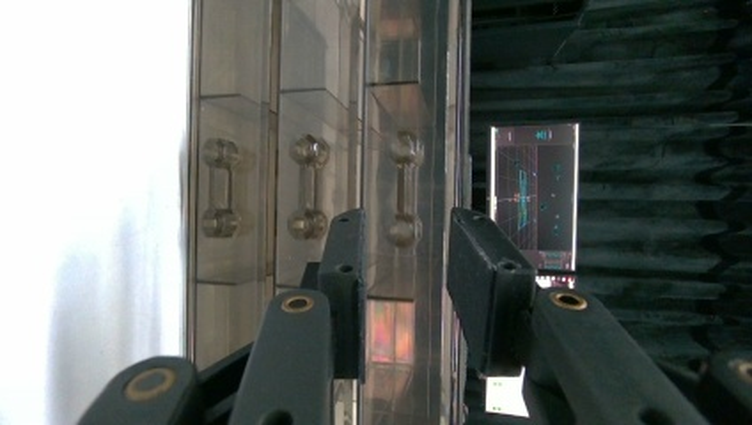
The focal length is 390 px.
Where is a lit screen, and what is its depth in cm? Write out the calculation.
Location: (534, 195)
Edges: (488, 196), (577, 196)
Apparent size = 577 - 488 = 89 px
Real size: about 31.8 cm
Depth = focal length * real size / apparent size = 390 * 31.8 / 89 = 139.3 cm
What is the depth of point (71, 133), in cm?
10.5
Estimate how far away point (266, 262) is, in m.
0.141
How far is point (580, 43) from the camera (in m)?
1.623
